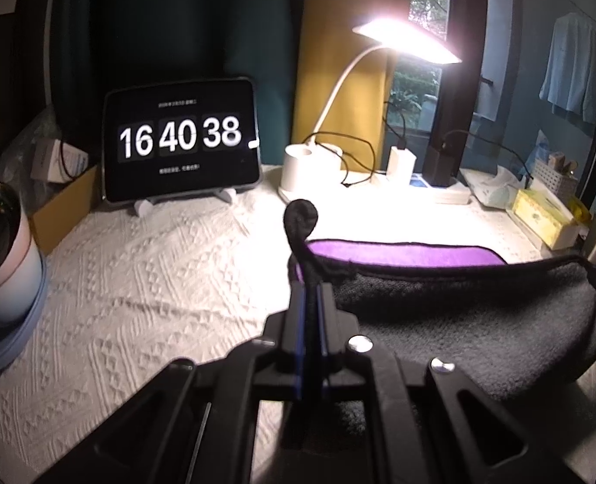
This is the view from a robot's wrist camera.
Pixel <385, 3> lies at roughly 25.5 cm from the camera.
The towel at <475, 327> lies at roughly 11.6 cm from the camera.
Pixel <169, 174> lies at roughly 34.8 cm from the camera.
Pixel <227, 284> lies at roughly 25.4 cm from the camera.
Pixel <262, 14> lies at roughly 28.8 cm from the camera.
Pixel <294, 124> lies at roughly 41.5 cm from the camera.
